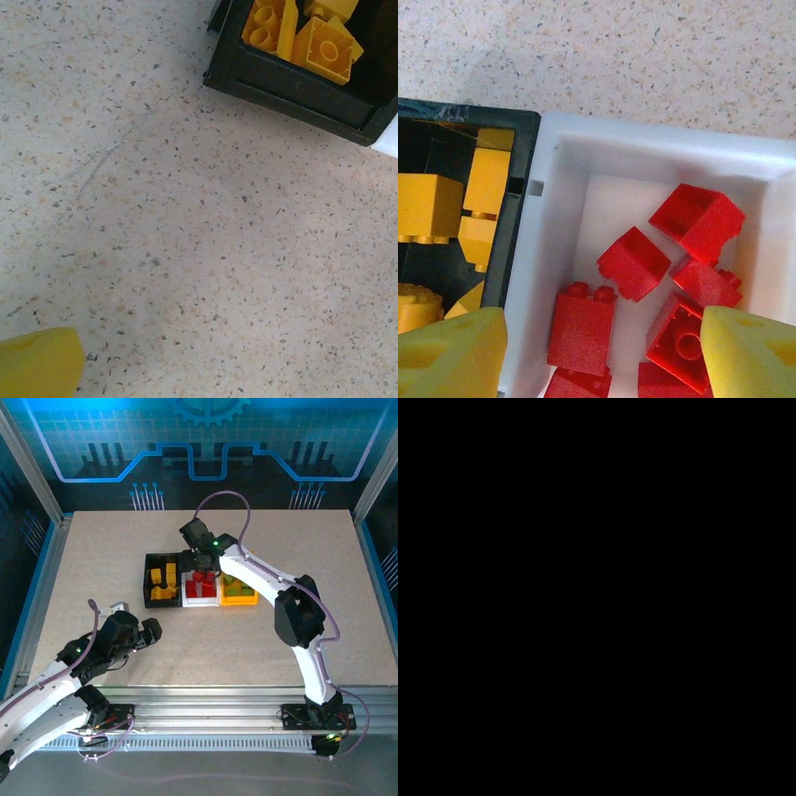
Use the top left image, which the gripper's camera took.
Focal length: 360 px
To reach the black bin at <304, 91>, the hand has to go right.
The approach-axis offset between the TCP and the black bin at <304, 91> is 15.4cm.
